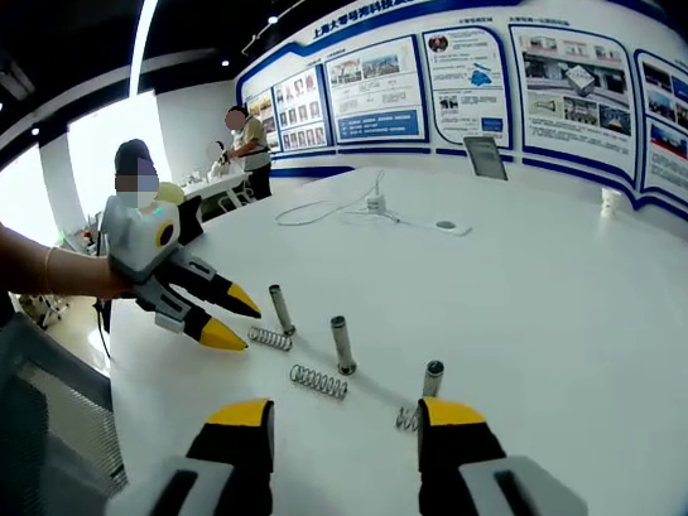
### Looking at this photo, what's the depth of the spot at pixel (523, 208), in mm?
557

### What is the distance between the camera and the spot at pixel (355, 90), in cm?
241.6

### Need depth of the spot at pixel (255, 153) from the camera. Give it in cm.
241.2

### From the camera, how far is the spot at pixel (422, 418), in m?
0.088

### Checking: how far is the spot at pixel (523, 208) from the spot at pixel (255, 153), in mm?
2465

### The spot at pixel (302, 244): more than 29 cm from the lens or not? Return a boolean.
true

